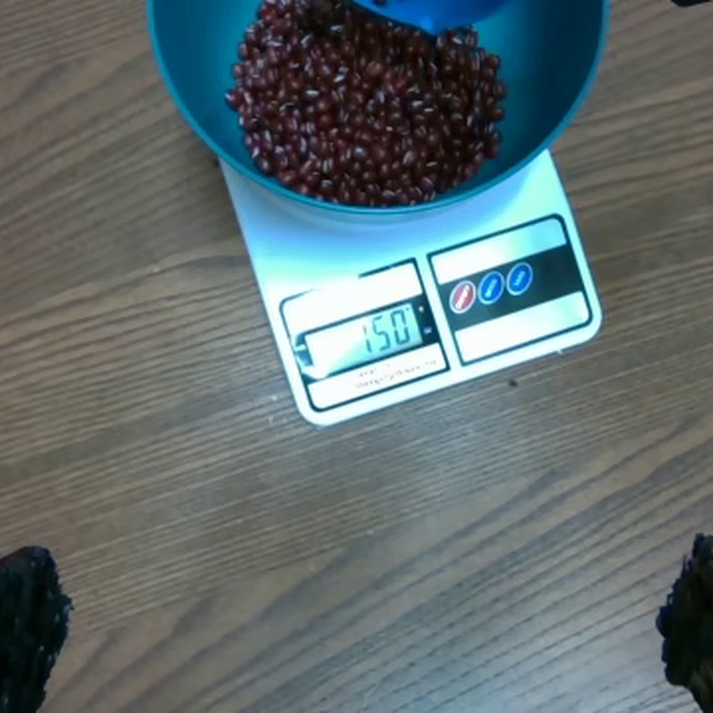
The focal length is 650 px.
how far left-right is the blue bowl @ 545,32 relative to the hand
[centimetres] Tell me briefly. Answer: Just about 7.2 centimetres right.
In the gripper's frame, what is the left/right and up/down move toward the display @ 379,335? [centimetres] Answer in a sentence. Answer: It's 0.1 centimetres right and 5.1 centimetres down in the gripper's frame.
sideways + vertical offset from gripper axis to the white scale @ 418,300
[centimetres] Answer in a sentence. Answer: Go 1.9 centimetres right and 3.6 centimetres down.
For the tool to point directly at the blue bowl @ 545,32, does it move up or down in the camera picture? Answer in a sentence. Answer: I'd say up.
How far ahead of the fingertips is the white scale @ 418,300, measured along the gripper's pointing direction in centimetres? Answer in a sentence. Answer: The white scale @ 418,300 is 21.4 centimetres ahead.
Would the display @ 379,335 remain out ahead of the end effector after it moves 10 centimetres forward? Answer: yes
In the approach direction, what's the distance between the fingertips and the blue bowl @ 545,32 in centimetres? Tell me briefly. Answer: 23.6 centimetres along the approach axis.
